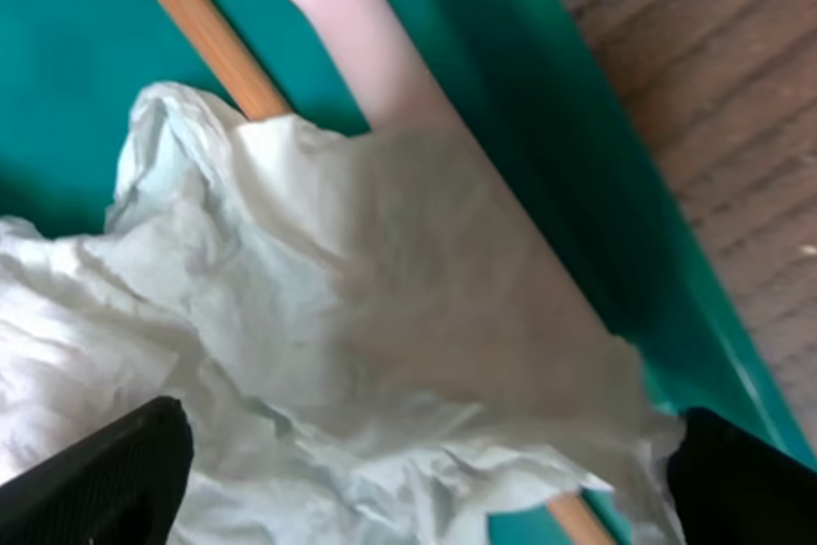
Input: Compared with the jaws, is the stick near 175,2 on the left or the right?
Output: left
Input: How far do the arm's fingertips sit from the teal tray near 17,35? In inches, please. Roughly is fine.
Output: 4 inches
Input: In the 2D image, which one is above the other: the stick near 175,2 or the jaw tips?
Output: the stick near 175,2
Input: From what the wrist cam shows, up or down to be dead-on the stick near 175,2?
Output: up
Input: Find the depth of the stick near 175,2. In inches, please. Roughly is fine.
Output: 4 inches
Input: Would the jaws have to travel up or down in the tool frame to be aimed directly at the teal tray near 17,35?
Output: up
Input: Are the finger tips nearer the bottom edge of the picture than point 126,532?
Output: no
